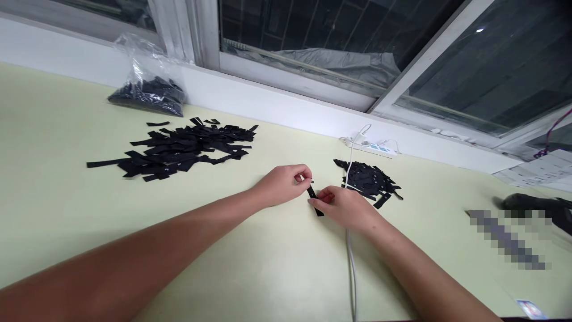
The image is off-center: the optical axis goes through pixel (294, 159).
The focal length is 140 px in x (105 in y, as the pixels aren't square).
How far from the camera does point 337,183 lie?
0.379 m

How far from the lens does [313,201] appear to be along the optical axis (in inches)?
11.42

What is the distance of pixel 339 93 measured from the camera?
0.592 metres

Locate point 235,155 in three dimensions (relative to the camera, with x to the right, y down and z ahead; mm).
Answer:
(-147, -14, 358)

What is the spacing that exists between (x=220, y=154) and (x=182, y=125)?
0.609 ft

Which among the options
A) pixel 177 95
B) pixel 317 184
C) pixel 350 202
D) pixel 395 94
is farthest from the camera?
pixel 395 94

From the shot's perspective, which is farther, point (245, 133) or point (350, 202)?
point (245, 133)

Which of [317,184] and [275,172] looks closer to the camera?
[275,172]

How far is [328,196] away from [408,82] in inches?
23.52

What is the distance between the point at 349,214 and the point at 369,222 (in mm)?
29

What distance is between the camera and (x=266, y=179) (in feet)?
0.848

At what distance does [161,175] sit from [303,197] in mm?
278

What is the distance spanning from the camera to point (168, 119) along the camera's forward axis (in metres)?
0.410

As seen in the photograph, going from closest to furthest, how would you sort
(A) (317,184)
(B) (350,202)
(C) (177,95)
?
1. (B) (350,202)
2. (A) (317,184)
3. (C) (177,95)

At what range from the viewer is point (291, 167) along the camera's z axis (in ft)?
0.857

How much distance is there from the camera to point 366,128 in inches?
21.43

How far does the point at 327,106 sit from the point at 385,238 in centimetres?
53.5

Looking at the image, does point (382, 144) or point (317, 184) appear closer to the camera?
point (317, 184)

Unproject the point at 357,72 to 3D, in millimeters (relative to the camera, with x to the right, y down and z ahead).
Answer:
(292, -534, 662)

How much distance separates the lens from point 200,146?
0.341m

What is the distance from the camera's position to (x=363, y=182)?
15.68 inches

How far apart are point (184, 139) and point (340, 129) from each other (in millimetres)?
535

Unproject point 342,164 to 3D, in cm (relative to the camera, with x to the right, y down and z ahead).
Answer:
(15.3, 2.0, 45.7)
